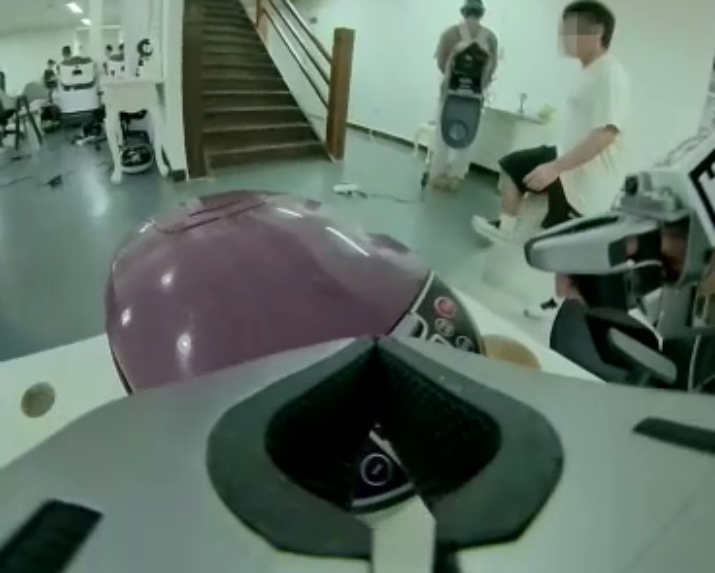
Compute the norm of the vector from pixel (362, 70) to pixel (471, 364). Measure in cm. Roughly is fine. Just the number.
444
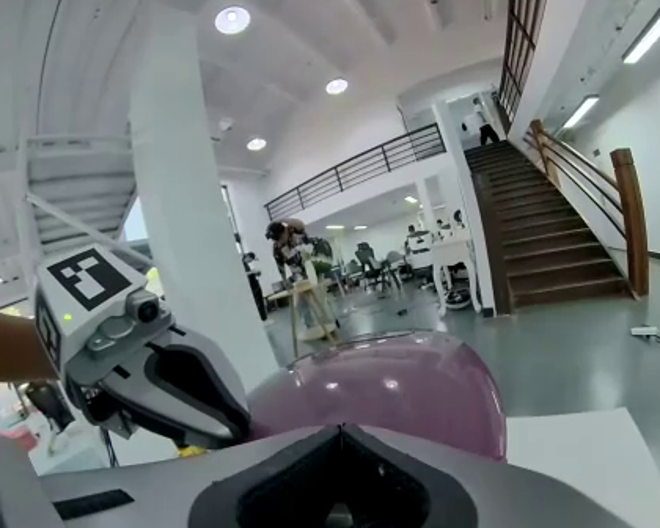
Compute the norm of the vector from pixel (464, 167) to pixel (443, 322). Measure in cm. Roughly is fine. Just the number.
146
